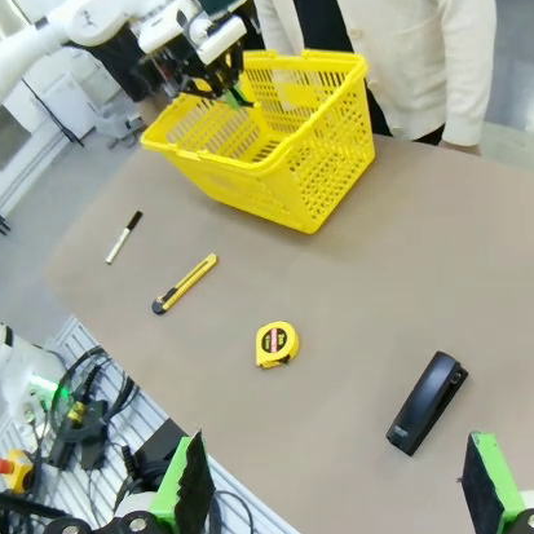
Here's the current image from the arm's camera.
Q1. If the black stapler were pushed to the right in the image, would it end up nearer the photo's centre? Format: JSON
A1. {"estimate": "no"}

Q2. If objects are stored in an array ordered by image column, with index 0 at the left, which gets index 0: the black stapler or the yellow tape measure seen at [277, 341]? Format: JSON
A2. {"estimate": "the yellow tape measure"}

